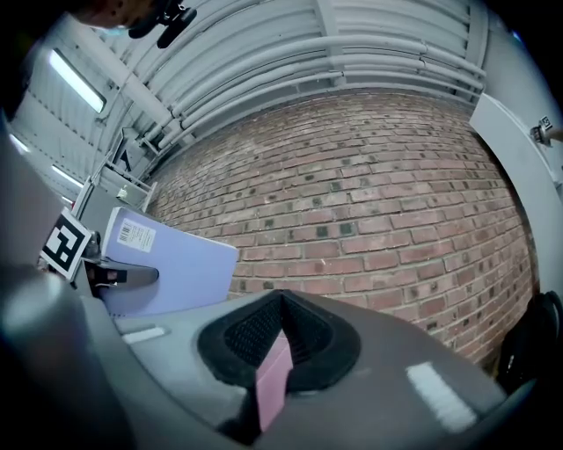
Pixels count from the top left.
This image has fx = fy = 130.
Point x=398, y=264 is at a depth of 12.5 inches.
Point x=310, y=119 and point x=322, y=105 sit about 9.0 inches from each other.
Of point x=270, y=220 and point x=322, y=105, the shallower in depth is point x=270, y=220.
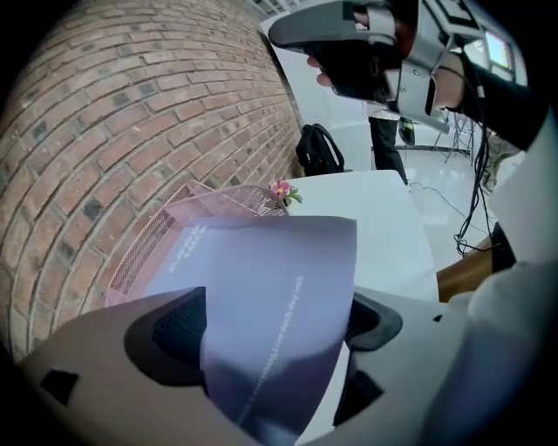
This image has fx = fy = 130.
Point x=388, y=277 is at a depth of 8.8 inches.
Point x=230, y=120 and point x=292, y=193 sit about 15.5 inches from each other.
Of point x=173, y=194 and point x=292, y=193, the shallower in depth is point x=173, y=194.
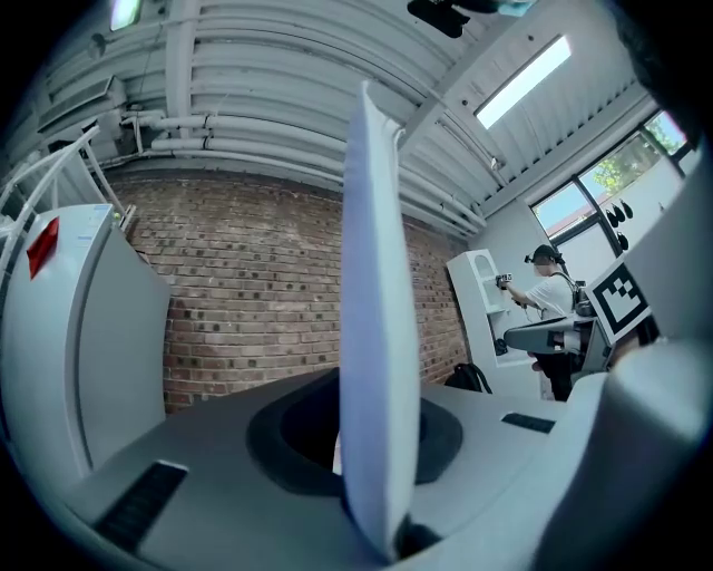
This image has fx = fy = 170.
Point x=325, y=259 is at a depth of 43.7 inches.
Point x=325, y=259 and point x=233, y=318 sit about 25.9 inches from each other.
Of point x=332, y=268 and point x=286, y=320, the shallower in depth is point x=286, y=320.
